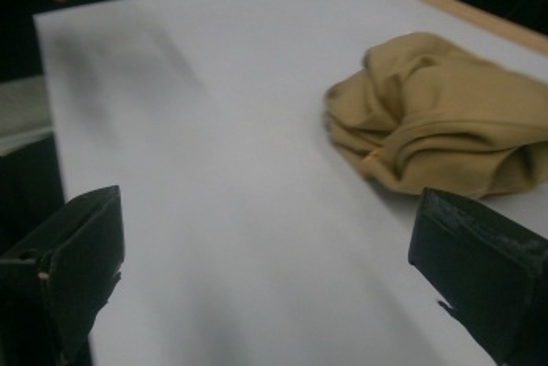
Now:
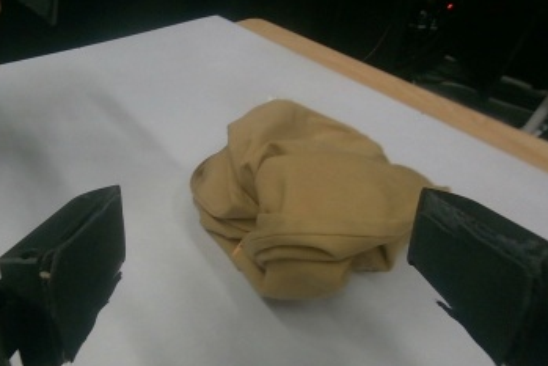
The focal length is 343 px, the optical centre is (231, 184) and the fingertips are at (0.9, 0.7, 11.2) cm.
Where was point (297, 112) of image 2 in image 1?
[441, 42]
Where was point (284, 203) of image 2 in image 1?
[439, 102]
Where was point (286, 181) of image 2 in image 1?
[442, 85]
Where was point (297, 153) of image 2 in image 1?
[452, 64]
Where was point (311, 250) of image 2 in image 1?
[468, 139]
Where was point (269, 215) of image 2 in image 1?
[420, 113]
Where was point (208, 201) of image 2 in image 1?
[343, 114]
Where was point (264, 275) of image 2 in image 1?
[401, 175]
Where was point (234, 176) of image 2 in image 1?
[375, 91]
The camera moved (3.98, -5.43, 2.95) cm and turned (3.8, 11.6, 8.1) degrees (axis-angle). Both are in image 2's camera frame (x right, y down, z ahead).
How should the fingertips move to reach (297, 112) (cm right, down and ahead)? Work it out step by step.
Same point in image 1: (441, 42)
Lens distortion: small
Without the rotation = (441, 42) rotated by (-3.8, -11.6, -8.1) degrees = (334, 59)
Parallax in y = 59 - 112 = -53 px
Pixels from centre = 59 - 184 = -125 px
Depth = (focal length * move down - pixels from centre * move ahead) / parallax = (343 * (-5.43) - (-125) * 2.95) / (-53) = (-1862.49 - (-368.75)) / (-53) = -1493.74 / (-53) = 28.2 cm
Right of the camera = (x - centre x) * depth / focal length = (297 - 231) * 28.2 / 343 = 5.4 cm
Down from the camera = (y - centre y) * depth / focal length = (112 - 184) * 28.2 / 343 = -5.9 cm
From the fingertips = (right, down, depth) - fingertips = (5.4, -5.9, 28.2) - (0.9, 0.7, 11.2) = (4.5, -6.6, 17.0) cm
Would closing now pinch that exact spot? no
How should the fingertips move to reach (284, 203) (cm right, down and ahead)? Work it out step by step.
Same point in image 1: (439, 102)
Lens distortion: small
Without the rotation = (439, 102) rotated by (-3.8, -11.6, -8.1) degrees = (341, 111)
Parallax in y = 111 - 203 = -92 px
Pixels from centre = 111 - 184 = -73 px
Depth = (focal length * move down - pixels from centre * move ahead) / parallax = (343 * (-5.43) - (-73) * 2.95) / (-92) = (-1862.49 - (-215.35)) / (-92) = -1647.14 / (-92) = 17.9 cm
Right of the camera = (x - centre x) * depth / focal length = (284 - 231) * 17.9 / 343 = 2.8 cm
Down from the camera = (y - centre y) * depth / focal length = (203 - 184) * 17.9 / 343 = 1.0 cm
From the fingertips = (right, down, depth) - fingertips = (2.8, 1.0, 17.9) - (0.9, 0.7, 11.2) = (1.9, 0.3, 6.7) cm
Would closing now pinch that exact spot? no
